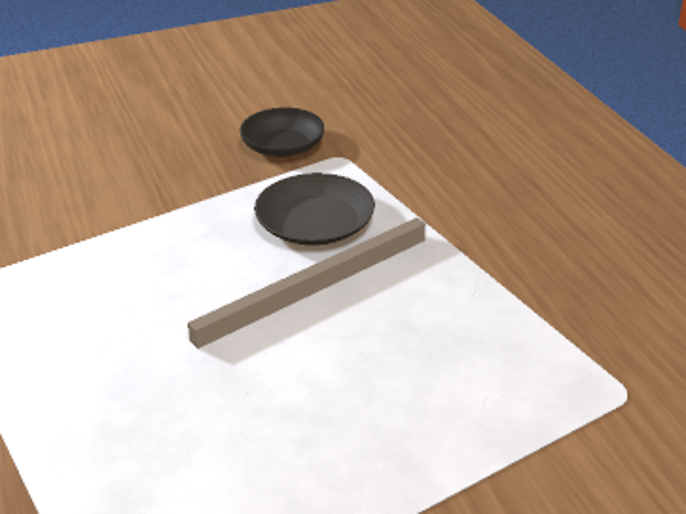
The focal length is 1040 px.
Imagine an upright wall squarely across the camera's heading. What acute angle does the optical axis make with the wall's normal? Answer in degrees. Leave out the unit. 37
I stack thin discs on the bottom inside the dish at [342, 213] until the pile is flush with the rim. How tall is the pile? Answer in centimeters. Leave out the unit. 1.4
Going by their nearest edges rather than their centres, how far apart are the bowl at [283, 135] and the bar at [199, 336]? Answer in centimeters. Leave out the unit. 15.5
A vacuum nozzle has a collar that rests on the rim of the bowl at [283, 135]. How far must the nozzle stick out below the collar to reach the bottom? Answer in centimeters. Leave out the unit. 1.6
